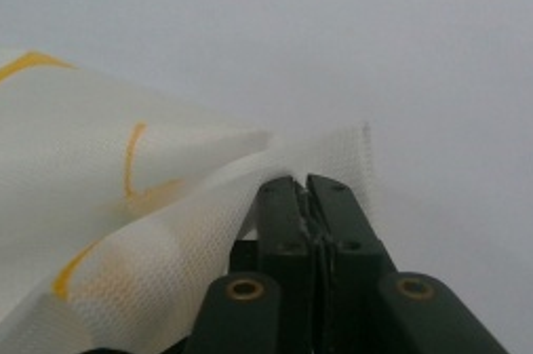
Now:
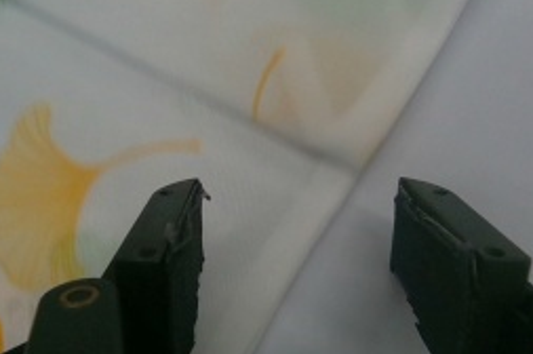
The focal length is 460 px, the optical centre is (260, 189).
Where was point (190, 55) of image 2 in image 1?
hidden
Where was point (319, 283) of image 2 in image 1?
out of view
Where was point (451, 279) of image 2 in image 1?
on the gripper
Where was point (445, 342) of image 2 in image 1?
on the gripper
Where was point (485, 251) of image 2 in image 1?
on the gripper
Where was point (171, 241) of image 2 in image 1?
on the gripper
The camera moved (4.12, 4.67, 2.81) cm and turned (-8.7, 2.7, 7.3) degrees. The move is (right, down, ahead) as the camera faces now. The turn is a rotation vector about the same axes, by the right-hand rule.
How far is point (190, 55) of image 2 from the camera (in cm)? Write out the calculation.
Match in image 1: hidden, so can't triangulate
Depth ≈ 16.3 cm
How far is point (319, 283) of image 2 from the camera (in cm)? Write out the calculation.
Match in image 1: out of view, so can't triangulate
Depth ≈ 11.7 cm
